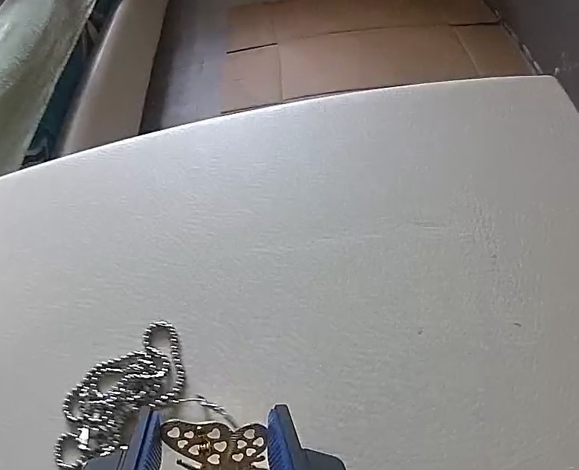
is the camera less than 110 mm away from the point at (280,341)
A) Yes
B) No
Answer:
B
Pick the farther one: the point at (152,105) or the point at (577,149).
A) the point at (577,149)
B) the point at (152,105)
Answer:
B
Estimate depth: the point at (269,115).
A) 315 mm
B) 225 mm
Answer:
B
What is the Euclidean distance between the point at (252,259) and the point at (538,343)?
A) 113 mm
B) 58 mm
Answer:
A
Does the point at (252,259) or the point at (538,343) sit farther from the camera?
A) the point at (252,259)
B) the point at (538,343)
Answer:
A
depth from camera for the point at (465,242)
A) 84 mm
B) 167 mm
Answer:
B
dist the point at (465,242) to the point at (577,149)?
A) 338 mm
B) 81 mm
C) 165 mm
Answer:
B
